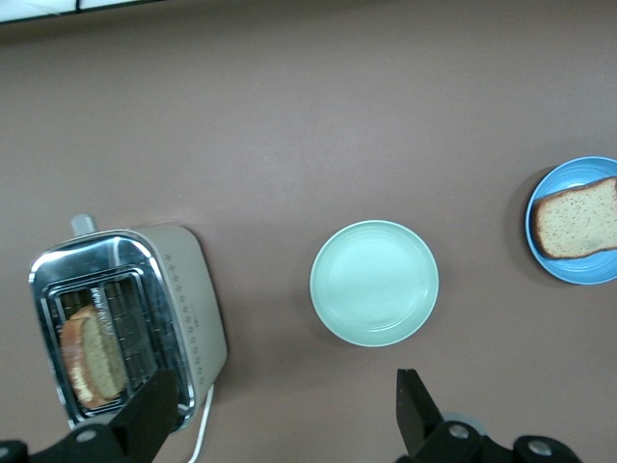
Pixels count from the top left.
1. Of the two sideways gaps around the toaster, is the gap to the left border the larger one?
No
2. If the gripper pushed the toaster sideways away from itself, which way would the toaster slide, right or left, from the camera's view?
Left
